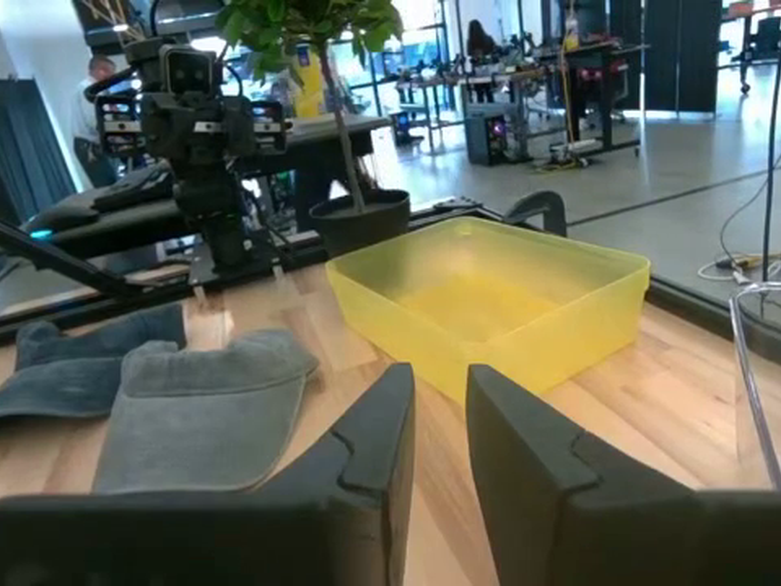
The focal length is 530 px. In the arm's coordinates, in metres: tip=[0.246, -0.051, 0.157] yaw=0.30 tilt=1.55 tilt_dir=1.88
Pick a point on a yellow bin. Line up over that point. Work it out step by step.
Yellow bin: pixel (495, 301)
Going straight down, the gripper lands: below the image
Gap right in the image ≈ 0.068 m
Gap up in the image ≈ 0.408 m
Image right, in the arm's axes = (cos(yaw), sin(yaw)) = (cos(0.30), sin(0.30)) = (0.955, 0.296)
Image up, in the arm's axes = (-sin(yaw), cos(yaw)) = (-0.296, 0.955)
Move = gap right * image right + gap up * image up = 0.068 * (0.955, 0.296) + 0.408 * (-0.296, 0.955) = (-0.056, 0.410) m
Goal = tip + move = (0.246, -0.051) + (-0.056, 0.410) = (0.190, 0.359) m
Length of the move = sqrt((-0.056)^2 + 0.410^2) = 0.414 m
Lined up to begin with (within 0.02 m)? 0.414 >= 0.02, so no
